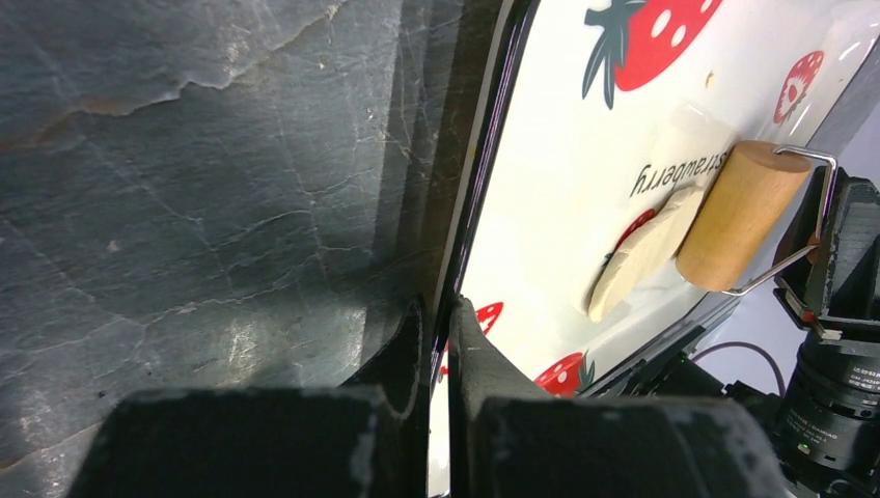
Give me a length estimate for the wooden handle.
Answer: 8.9cm
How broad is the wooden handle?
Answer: 3.9cm
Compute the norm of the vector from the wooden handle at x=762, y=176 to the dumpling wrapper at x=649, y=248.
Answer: 7.5cm
